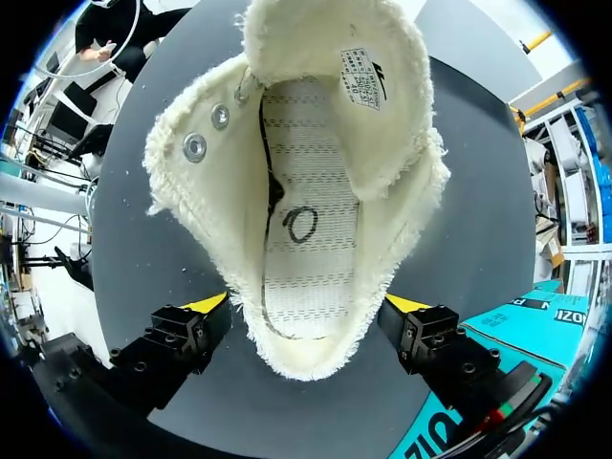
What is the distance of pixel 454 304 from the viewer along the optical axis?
15.4 cm

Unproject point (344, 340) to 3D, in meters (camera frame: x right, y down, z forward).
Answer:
(0.021, 0.064, 0.100)

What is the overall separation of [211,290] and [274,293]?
51 mm

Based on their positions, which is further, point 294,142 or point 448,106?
point 448,106

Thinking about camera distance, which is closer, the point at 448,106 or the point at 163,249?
the point at 163,249

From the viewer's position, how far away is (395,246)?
0.07 m

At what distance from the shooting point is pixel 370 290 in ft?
0.29

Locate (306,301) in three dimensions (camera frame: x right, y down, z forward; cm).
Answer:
(-0.1, 5.1, 13.2)

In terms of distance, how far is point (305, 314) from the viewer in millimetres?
131

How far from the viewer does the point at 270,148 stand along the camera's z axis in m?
0.14

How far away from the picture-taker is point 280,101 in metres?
0.14

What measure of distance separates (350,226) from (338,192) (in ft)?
0.08

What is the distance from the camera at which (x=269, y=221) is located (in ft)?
0.44

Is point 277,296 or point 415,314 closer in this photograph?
point 415,314

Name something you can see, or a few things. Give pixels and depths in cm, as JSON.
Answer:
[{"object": "cream canvas low-top shoe", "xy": [306, 191], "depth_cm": 13.8}]

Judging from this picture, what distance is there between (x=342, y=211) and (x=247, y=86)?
10.0cm

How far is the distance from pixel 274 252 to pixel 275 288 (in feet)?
0.08

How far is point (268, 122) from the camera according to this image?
14.0 centimetres
